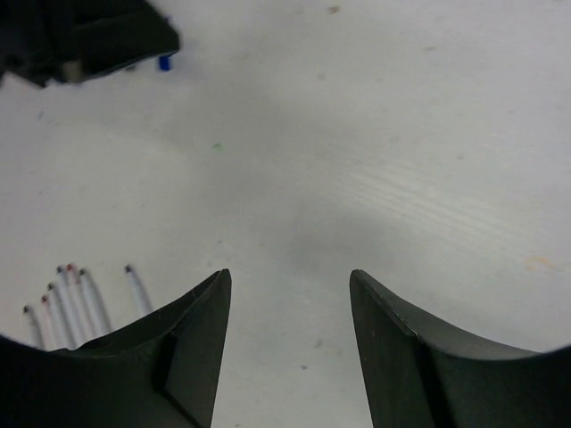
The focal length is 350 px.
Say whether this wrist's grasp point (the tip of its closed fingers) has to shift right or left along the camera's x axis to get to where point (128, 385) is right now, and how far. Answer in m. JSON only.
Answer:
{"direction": "left", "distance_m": 0.026}

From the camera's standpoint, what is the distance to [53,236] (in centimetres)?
28.4

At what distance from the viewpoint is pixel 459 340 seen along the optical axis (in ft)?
0.249

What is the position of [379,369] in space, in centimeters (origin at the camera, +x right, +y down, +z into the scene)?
(2.5, 4.3, 10.1)

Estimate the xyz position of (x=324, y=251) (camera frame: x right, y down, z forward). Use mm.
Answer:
(22, 22, 243)

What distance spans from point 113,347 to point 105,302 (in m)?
0.236

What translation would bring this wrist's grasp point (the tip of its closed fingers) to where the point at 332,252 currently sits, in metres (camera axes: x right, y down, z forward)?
(0.029, 0.005, 0.093)

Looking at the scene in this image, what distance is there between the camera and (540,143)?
0.217m

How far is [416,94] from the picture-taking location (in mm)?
231

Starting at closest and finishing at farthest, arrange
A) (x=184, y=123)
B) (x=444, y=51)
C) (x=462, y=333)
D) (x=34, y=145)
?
1. (x=462, y=333)
2. (x=444, y=51)
3. (x=184, y=123)
4. (x=34, y=145)

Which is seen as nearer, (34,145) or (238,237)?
(238,237)

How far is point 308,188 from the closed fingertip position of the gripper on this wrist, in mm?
104

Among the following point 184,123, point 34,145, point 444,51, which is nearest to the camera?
point 444,51

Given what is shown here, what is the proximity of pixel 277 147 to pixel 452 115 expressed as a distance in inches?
4.64

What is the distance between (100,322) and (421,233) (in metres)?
0.251

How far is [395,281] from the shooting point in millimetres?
234

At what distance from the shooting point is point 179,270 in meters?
0.263

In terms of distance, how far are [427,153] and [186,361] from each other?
0.653 ft

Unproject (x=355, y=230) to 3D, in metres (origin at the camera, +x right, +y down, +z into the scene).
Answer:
(0.043, 0.007, 0.239)

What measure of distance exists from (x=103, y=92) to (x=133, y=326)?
25.1cm

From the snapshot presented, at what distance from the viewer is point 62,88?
0.281 m

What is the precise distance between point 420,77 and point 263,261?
164mm

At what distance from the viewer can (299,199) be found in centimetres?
24.6

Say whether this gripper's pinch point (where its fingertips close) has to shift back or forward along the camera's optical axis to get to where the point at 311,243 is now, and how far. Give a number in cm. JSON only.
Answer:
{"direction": "forward", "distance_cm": 9.5}

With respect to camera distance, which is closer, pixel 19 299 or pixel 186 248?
pixel 186 248

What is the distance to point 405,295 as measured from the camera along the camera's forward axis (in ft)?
0.765

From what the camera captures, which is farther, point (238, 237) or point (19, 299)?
point (19, 299)
